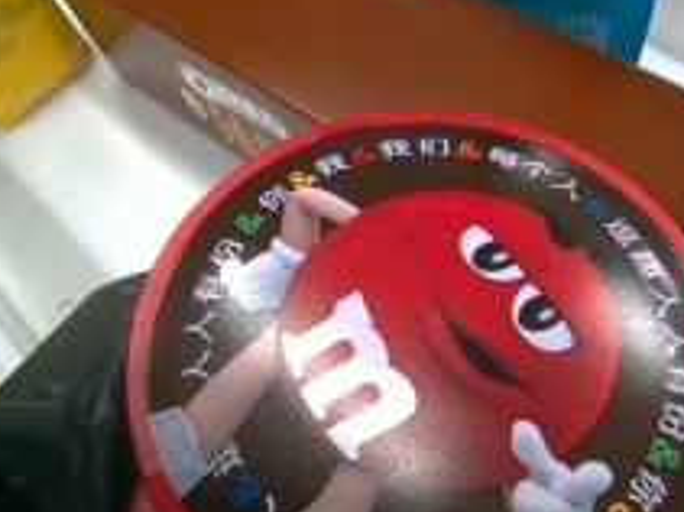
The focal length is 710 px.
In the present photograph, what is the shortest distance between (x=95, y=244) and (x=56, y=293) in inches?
0.72

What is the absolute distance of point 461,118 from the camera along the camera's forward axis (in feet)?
0.30

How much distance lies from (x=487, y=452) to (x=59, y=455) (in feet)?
0.14

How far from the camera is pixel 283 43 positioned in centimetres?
16.5

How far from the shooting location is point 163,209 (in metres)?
0.22

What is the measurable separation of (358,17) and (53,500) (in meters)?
0.13

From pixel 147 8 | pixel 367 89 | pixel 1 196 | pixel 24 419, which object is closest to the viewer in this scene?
pixel 24 419

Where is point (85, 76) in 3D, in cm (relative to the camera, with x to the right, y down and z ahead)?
(-8.8, -6.2, 25.2)

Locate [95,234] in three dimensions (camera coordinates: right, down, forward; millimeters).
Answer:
(-74, -6, 217)

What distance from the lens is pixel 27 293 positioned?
0.692 ft

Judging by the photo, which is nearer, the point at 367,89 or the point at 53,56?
the point at 367,89

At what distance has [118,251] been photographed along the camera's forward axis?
21.2cm

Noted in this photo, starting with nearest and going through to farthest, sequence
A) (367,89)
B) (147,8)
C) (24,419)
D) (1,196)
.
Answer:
(24,419) < (367,89) < (147,8) < (1,196)

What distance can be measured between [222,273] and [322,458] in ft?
0.08

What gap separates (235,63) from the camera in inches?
6.49

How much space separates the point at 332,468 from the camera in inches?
2.78

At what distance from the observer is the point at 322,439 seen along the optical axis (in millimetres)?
72

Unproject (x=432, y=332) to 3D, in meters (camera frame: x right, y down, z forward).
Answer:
(0.010, 0.008, 0.077)

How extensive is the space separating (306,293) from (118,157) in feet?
0.55

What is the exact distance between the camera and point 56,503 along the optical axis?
0.225ft

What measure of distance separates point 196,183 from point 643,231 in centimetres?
16.0

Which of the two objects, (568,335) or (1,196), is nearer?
(568,335)

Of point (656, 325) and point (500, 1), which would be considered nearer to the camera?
point (656, 325)
